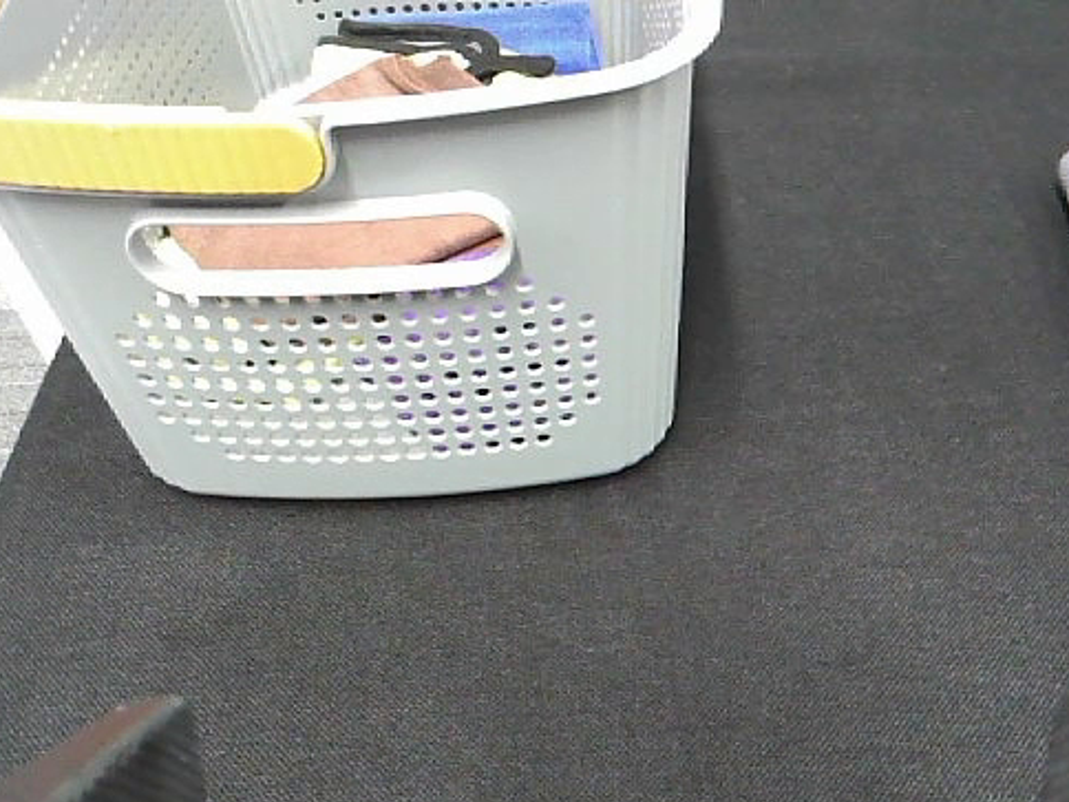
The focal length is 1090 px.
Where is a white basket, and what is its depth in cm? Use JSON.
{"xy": [520, 365], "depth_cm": 38.5}
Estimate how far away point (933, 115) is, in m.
0.608
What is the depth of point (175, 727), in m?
0.105
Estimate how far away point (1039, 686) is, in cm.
38.4
